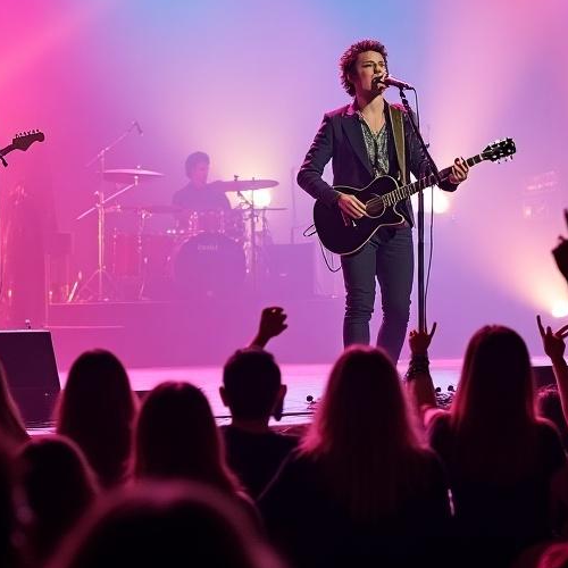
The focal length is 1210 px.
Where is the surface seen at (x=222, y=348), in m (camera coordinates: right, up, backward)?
(-0.60, -0.63, -12.02)

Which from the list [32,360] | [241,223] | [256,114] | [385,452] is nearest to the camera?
[385,452]

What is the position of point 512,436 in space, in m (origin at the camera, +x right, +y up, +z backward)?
(0.59, -0.40, -3.12)

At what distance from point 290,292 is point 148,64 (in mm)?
4010

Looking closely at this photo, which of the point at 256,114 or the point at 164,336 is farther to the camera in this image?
the point at 256,114

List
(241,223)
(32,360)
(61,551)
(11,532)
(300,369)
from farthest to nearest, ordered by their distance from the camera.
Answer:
(241,223) → (300,369) → (32,360) → (11,532) → (61,551)

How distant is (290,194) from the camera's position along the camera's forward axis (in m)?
15.2

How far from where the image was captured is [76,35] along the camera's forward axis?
45.9ft

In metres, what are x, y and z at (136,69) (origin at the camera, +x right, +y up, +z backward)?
(-1.77, 2.59, -14.67)

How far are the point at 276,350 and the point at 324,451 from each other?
9479mm

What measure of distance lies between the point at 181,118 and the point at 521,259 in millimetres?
4598

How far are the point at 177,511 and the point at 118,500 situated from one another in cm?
7

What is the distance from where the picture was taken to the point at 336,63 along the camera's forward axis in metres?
15.5

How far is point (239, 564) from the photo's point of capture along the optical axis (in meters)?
1.20

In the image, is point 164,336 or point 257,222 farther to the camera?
point 257,222

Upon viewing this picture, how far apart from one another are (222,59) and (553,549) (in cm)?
1341

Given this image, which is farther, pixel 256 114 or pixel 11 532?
pixel 256 114

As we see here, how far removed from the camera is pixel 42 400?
677 cm

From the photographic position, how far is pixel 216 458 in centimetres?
289

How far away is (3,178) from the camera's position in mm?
12146

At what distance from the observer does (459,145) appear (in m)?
14.8

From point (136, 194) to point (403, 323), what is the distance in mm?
8146

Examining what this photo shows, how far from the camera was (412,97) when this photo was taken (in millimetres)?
14818
